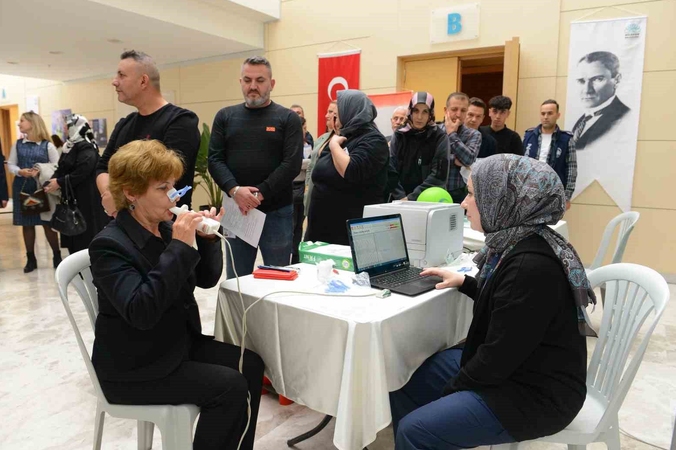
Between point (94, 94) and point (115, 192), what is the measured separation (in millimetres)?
9073

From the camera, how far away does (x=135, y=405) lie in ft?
4.65

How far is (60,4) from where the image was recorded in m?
4.95

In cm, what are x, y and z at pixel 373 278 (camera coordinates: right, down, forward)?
(14, 21, 180)

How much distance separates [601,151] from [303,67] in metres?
3.90

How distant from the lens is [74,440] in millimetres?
2004

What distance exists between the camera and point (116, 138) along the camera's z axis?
231 centimetres

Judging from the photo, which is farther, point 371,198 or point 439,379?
point 371,198

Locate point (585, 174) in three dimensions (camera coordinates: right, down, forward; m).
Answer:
(2.59, -0.52, 4.90)

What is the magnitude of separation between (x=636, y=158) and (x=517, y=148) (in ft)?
4.19

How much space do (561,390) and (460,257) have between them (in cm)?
103

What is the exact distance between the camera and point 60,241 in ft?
16.2

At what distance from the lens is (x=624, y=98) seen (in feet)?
15.3

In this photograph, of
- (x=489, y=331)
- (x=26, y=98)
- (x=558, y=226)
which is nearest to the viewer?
(x=489, y=331)

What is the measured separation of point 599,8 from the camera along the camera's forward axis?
15.4ft

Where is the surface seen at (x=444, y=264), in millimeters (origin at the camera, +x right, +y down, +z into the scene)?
(477, 176, 2100)

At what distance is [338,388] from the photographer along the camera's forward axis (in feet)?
4.60

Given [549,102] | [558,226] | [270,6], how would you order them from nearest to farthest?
1. [558,226]
2. [549,102]
3. [270,6]

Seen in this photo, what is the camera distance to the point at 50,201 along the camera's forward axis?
479 cm

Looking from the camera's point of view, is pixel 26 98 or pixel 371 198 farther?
pixel 26 98

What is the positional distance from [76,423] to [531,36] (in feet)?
17.1

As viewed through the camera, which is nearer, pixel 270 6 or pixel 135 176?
pixel 135 176

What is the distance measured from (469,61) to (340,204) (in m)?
4.17
